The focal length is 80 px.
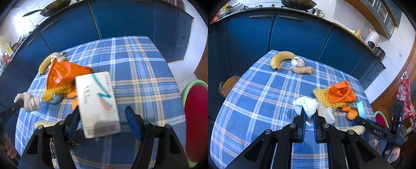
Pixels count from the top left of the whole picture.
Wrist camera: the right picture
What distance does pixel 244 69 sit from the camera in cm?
47.9

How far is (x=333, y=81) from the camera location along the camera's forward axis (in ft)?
1.063

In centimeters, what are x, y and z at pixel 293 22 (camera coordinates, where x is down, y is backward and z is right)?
(-40.0, -35.1, -10.1)

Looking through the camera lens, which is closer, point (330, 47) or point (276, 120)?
point (276, 120)

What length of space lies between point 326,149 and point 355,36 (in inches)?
29.17

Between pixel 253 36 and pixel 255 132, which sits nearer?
pixel 255 132

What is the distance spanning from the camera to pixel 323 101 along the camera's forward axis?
0.194 metres

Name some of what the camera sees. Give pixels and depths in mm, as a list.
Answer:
- white glove (310, 106): 106 mm

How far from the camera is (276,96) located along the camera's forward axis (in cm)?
19.1

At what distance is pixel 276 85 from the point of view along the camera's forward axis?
8.39 inches

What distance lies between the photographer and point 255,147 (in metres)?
0.042

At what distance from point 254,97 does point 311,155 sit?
0.605 ft

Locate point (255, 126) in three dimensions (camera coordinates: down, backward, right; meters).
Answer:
(0.076, -0.121, -0.111)

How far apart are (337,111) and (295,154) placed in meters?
0.167

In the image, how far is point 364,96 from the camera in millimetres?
347

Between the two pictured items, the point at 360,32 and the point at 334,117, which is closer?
the point at 334,117

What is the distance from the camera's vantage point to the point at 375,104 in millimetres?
1061

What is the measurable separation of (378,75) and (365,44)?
34.61 inches
